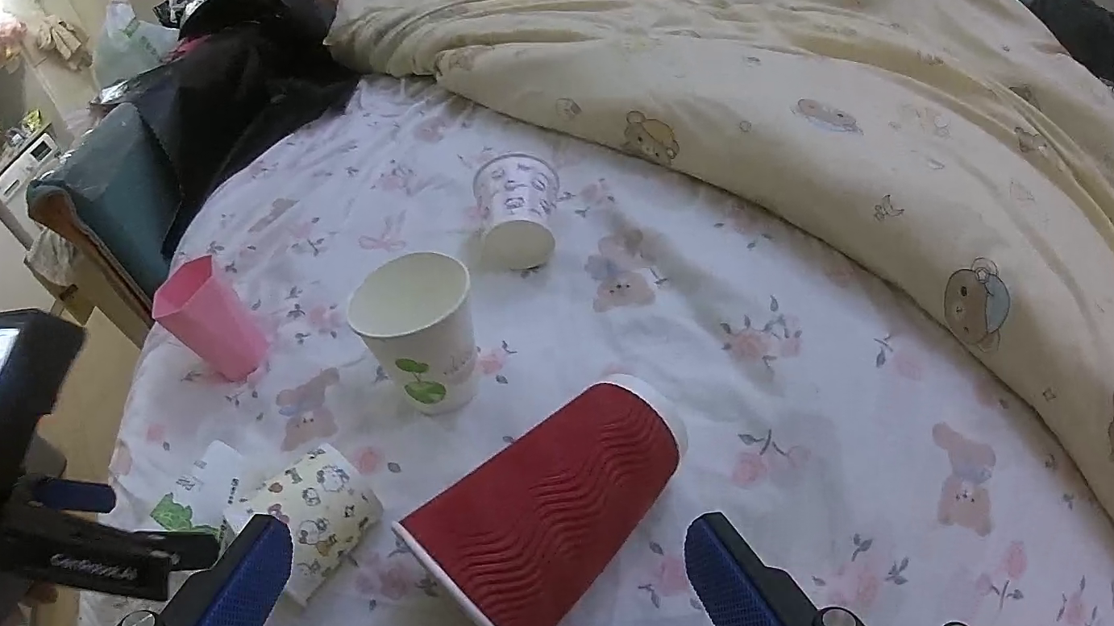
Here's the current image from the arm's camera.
(1) With y pointing up, when moving the mouse from the small patterned cup at x=517, y=207 to the red cup at x=549, y=513, is the vertical offset negative or positive?
Solution: negative
(2) Would the lens need a longer focus distance for the red cup at x=549, y=513 than for the small patterned cup at x=517, y=207?
Solution: no
